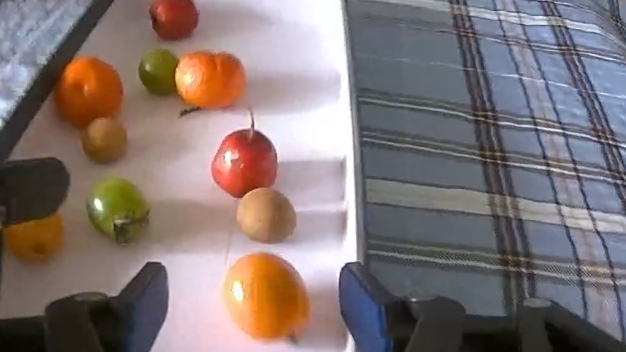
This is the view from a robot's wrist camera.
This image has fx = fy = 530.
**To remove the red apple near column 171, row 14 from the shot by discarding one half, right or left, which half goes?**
left

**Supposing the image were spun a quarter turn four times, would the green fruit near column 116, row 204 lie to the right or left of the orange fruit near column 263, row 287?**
left

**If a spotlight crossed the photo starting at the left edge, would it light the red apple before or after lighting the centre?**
before

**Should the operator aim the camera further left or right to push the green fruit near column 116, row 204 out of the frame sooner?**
right

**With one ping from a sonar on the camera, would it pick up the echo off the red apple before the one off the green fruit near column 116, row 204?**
no

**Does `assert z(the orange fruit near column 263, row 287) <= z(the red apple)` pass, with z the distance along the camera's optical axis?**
yes

